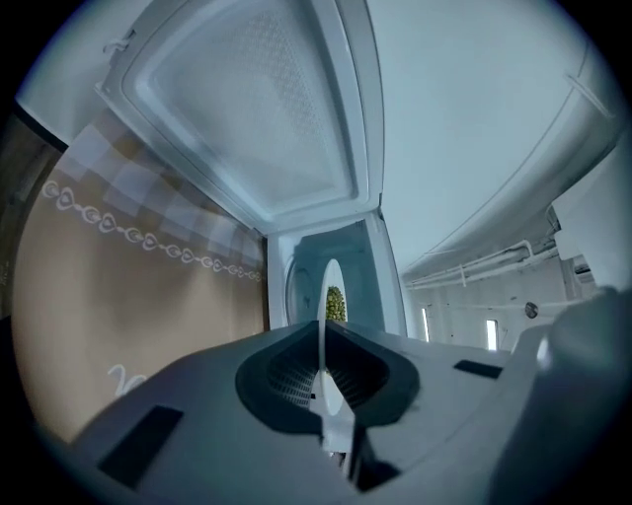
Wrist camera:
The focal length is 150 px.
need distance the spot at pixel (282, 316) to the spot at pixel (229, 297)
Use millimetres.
Estimated: 103 millimeters.
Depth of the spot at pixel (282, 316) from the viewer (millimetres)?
Estimated at 260 millimeters.
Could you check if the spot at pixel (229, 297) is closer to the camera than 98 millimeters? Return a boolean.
false
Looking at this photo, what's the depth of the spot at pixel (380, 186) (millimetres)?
It's roughly 200 millimeters from the lens.
